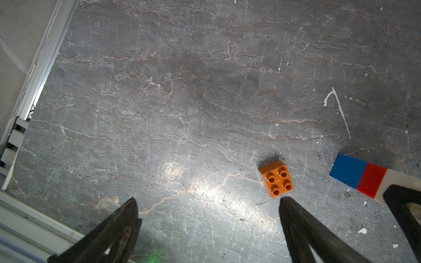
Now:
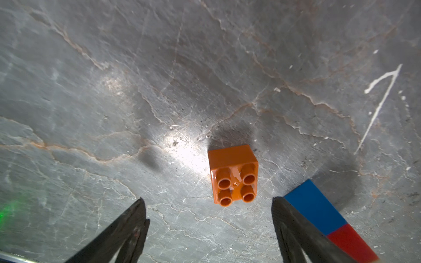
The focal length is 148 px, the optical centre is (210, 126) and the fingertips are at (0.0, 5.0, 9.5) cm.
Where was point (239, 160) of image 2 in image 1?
[275, 167]
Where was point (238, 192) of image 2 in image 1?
[283, 183]
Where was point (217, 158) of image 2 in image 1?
[263, 169]
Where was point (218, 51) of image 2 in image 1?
[244, 121]
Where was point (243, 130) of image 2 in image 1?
[271, 150]
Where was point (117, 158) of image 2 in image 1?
[216, 188]
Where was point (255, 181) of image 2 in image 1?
[288, 175]
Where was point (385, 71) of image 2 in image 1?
[327, 93]
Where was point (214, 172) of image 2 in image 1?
[264, 175]
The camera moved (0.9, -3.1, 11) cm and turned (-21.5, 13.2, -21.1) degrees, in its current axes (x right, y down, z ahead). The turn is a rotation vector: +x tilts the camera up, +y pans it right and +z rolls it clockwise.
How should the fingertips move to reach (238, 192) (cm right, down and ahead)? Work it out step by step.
Match in image 1: (283, 183)
Lens distortion: small
Corrected for the turn = (283, 183) rotated by (21.5, -13.2, 21.1) degrees = (229, 137)
Shift in y = 137 - 192 = -55 px
Pixels from centre = 137 - 126 = 11 px
Depth = (focal length · move down - pixels from centre · move ahead) / shift = (148 · (-3.1) - 11 · 11) / (-55) = (-458.8 - 121) / (-55) = -579.8 / (-55) = 10.5 cm
Right of the camera ≈ 2.0 cm
Down from the camera ≈ 4.4 cm
Offset = (right, down, depth) - fingertips = (2.0, 4.4, 10.5) - (0.0, 5.0, 9.5) = (2.0, -0.6, 1.0) cm
Would closing now pinch that exact spot? maybe
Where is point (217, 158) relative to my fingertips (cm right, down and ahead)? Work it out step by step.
Match in image 1: (263, 169)
Lens distortion: small
Corrected for the turn = (263, 169) rotated by (21.5, -13.2, 21.1) degrees = (218, 121)
Shift in y = 121 - 158 = -37 px
Pixels from centre = 121 - 126 = -5 px
Depth = (focal length · move down - pixels from centre · move ahead) / shift = (148 · (-3.1) - (-5) · 11) / (-37) = (-458.8 - (-55)) / (-37) = -403.8 / (-37) = 10.9 cm
Right of the camera ≈ 0.5 cm
Down from the camera ≈ 2.2 cm
Offset = (right, down, depth) - fingertips = (0.5, 2.2, 10.9) - (0.0, 5.0, 9.5) = (0.5, -2.8, 1.4) cm
Would closing now pinch that exact spot? no
